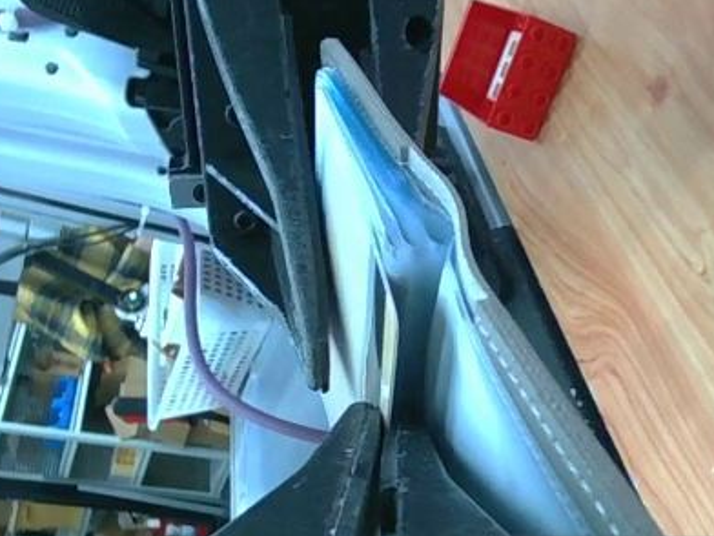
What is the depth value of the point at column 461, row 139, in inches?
I'd say 22.0 inches.
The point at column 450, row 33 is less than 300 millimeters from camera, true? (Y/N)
N
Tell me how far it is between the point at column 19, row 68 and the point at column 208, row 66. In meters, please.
Around 0.185 meters.
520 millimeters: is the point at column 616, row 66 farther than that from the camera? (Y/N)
N
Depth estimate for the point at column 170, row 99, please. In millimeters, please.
I'd say 333 millimeters.
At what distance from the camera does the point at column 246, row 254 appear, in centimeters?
The depth is 21.9 centimeters.
